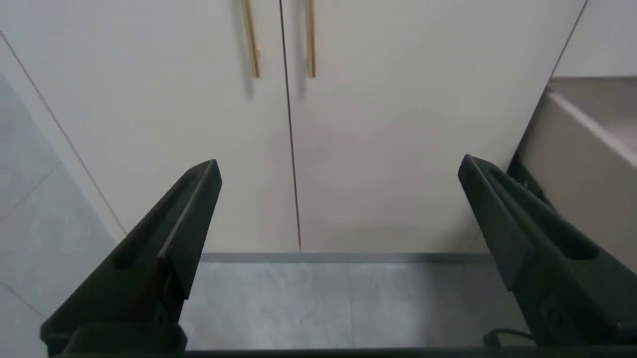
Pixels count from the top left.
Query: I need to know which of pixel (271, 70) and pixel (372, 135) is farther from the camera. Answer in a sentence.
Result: Between pixel (271, 70) and pixel (372, 135), the more distant from the lens is pixel (372, 135).
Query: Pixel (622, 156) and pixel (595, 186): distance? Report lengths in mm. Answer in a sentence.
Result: The direct distance between pixel (622, 156) and pixel (595, 186) works out to 56 millimeters.
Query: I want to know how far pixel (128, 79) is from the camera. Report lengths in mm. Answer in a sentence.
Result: From the viewpoint of this photo, pixel (128, 79) is 498 millimeters away.
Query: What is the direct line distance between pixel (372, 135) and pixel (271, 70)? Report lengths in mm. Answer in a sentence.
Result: The Euclidean distance from pixel (372, 135) to pixel (271, 70) measures 204 millimeters.
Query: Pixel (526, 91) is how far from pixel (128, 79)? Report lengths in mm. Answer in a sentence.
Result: Measured in 3D, the distance from pixel (128, 79) to pixel (526, 91) is 621 millimeters.
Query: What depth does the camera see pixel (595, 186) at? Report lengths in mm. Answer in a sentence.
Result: Looking through the camera, pixel (595, 186) is about 444 millimeters away.
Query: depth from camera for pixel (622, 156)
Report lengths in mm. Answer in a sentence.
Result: From the look of it, pixel (622, 156) is 403 millimeters from the camera.
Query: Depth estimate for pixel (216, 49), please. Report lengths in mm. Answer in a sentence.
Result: The camera's distance to pixel (216, 49) comes out to 467 millimeters.
